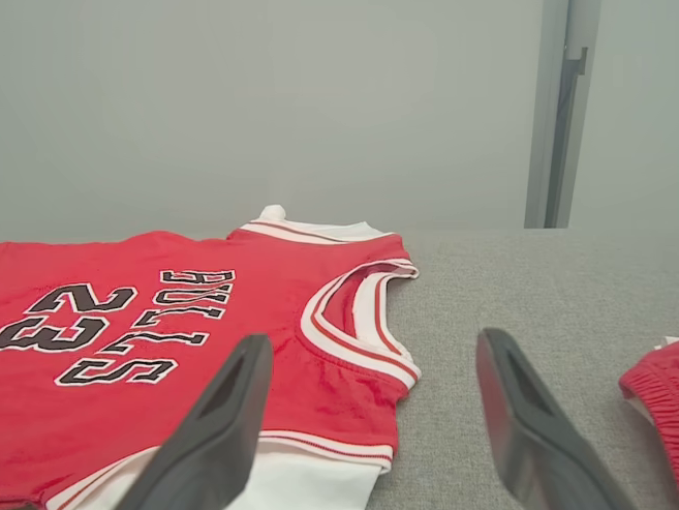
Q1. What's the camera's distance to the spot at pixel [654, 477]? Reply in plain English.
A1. The spot at pixel [654, 477] has a depth from the camera of 22.3 cm.

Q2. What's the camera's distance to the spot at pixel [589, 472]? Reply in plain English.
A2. The spot at pixel [589, 472] has a depth from the camera of 7.2 cm.

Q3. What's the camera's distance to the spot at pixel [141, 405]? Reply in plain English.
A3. The spot at pixel [141, 405] has a depth from the camera of 28.9 cm.

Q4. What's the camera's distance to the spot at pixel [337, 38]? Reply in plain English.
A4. The spot at pixel [337, 38] has a depth from the camera of 67.5 cm.

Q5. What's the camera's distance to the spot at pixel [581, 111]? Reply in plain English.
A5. The spot at pixel [581, 111] has a depth from the camera of 67.5 cm.

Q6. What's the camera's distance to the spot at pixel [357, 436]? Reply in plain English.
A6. The spot at pixel [357, 436] has a depth from the camera of 24.9 cm.

